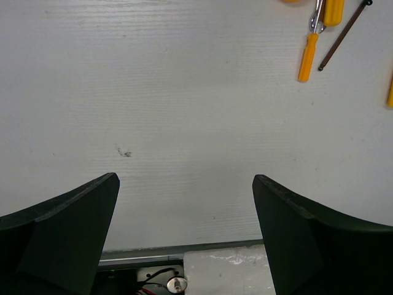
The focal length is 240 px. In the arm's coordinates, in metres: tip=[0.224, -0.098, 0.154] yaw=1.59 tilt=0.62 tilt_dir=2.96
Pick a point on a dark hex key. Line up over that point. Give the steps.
Dark hex key: pixel (343, 33)
Where the gripper would land: (173, 133)
Offset right in the image ≈ 0.192 m
Offset up in the image ≈ 0.112 m
Image right, in the arm's axes = (cos(yaw), sin(yaw)) = (cos(1.59), sin(1.59)) = (-0.019, 1.000)
Image up, in the arm's axes = (-sin(yaw), cos(yaw)) = (-1.000, -0.019)
Move = offset right * image right + offset up * image up = 0.192 * (-0.019, 1.000) + 0.112 * (-1.000, -0.019) = (-0.116, 0.190) m
New position = tip + move = (0.224, -0.098) + (-0.116, 0.190) = (0.108, 0.092) m
Distance to move = sqrt((-0.116)^2 + 0.190^2) = 0.223 m
Lined up to begin with (within 0.02 m)? 0.223 >= 0.02, so no
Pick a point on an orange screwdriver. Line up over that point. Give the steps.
Orange screwdriver: pixel (307, 59)
Where the gripper would land: (173, 133)
Offset right in the image ≈ 0.151 m
Offset up in the image ≈ 0.084 m
Image right, in the arm's axes = (cos(yaw), sin(yaw)) = (cos(1.59), sin(1.59)) = (-0.019, 1.000)
Image up, in the arm's axes = (-sin(yaw), cos(yaw)) = (-1.000, -0.019)
Move = offset right * image right + offset up * image up = 0.151 * (-0.019, 1.000) + 0.084 * (-1.000, -0.019) = (-0.087, 0.149) m
New position = tip + move = (0.224, -0.098) + (-0.087, 0.149) = (0.137, 0.051) m
Distance to move = sqrt((-0.087)^2 + 0.149^2) = 0.173 m
Lined up to begin with (within 0.02 m)? 0.173 >= 0.02, so no
